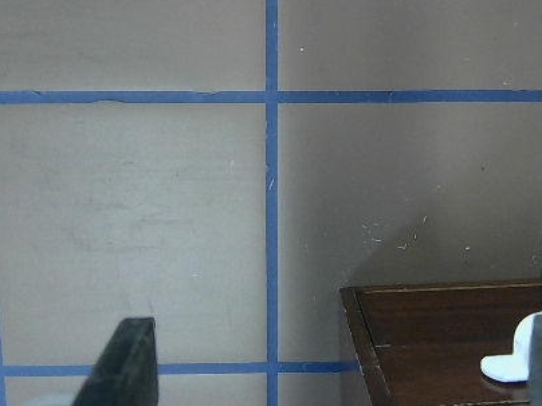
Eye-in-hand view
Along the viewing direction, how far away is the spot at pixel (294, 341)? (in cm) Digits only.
55.3

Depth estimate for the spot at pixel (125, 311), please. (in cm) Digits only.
54.9

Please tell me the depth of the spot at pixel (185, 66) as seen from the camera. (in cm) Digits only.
50.6

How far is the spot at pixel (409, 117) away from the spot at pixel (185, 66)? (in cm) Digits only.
18.8

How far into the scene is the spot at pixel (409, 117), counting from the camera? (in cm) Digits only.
51.2

